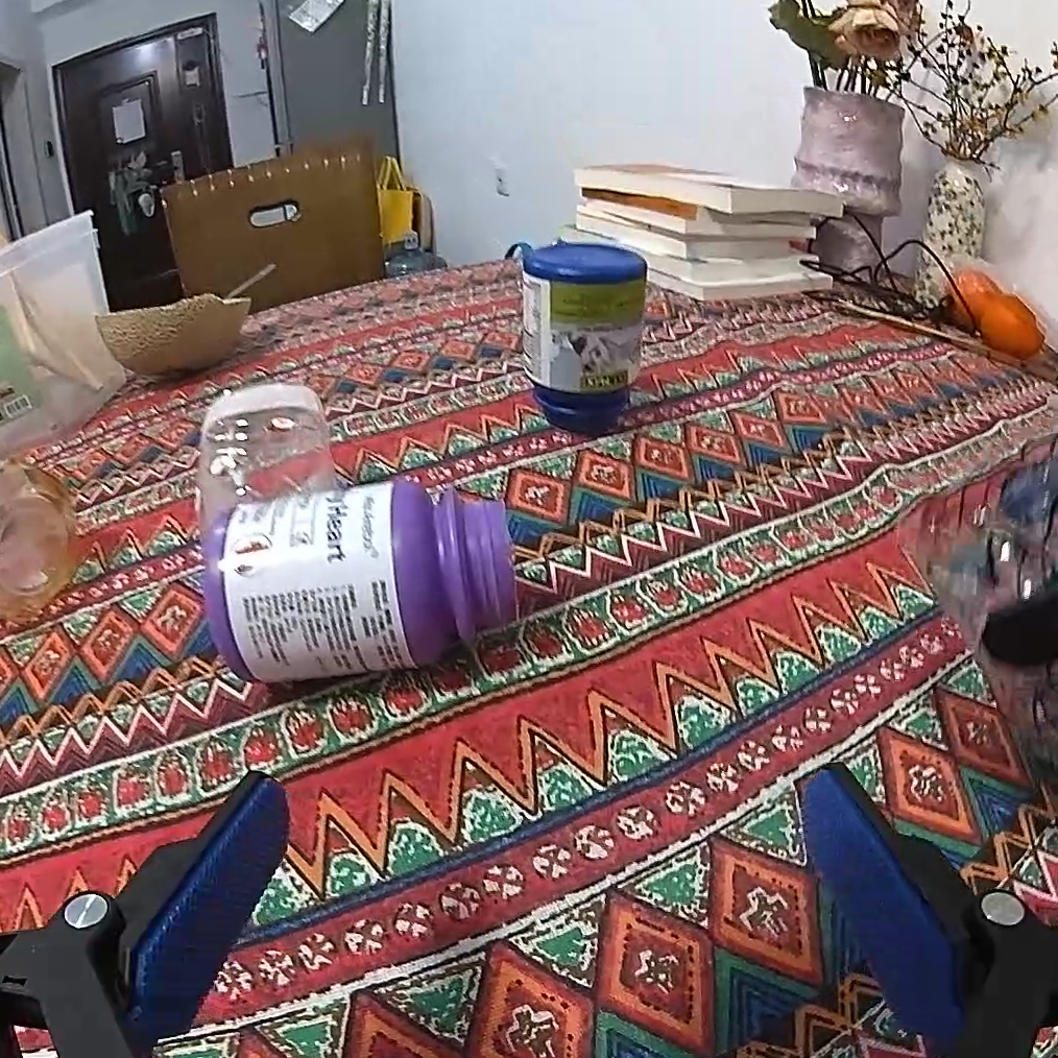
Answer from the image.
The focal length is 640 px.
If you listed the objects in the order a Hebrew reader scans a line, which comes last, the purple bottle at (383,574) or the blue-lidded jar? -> The purple bottle
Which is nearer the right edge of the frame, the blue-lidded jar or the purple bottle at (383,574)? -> The blue-lidded jar
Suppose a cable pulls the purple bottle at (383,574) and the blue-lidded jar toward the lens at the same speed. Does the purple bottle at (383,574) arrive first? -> Yes
